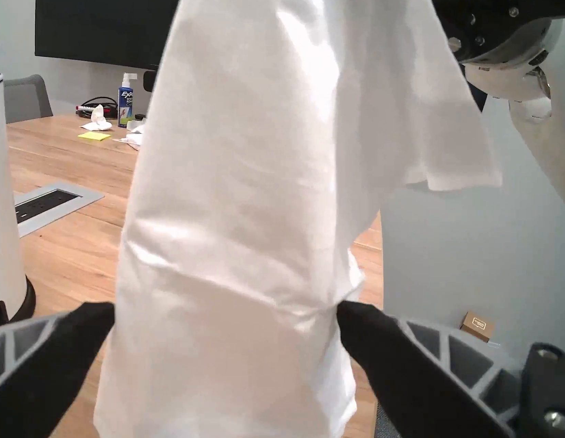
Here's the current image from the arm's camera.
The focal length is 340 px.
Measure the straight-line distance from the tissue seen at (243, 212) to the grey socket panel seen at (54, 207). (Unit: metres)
0.551 meters.
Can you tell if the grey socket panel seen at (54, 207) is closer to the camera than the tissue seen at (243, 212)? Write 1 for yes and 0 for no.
0
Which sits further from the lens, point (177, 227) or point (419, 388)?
Point (177, 227).
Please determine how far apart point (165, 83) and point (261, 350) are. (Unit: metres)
0.092 meters.
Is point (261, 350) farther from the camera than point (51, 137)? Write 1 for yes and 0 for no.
0
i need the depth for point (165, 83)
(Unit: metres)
0.096 meters.
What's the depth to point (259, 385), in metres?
0.118 meters.
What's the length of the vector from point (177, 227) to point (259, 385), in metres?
0.065 meters.
